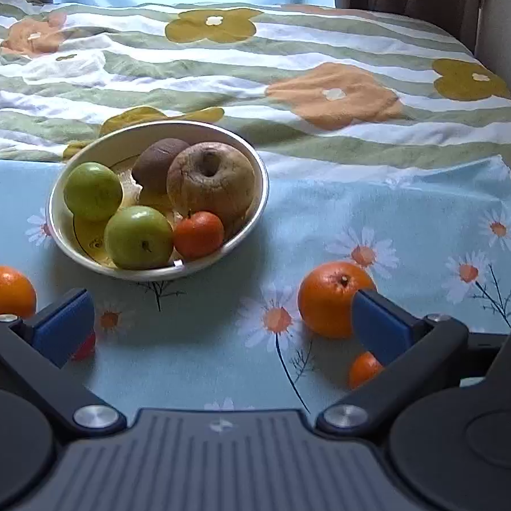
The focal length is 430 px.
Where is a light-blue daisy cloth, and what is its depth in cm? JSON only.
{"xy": [453, 241], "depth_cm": 35.1}
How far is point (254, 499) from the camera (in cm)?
4.2
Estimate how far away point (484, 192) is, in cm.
39.8
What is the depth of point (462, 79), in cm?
90.8
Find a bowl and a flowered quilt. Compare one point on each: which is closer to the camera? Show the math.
Bowl: at (116, 149), depth ~ 44.3 cm
Flowered quilt: at (338, 95), depth ~ 86.8 cm
Compare the depths: 44.3 < 86.8
Closer to the camera: bowl
